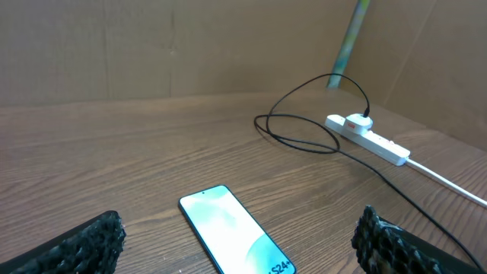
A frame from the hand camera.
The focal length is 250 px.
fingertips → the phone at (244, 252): 8.1in
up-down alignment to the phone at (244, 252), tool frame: down 6.5in
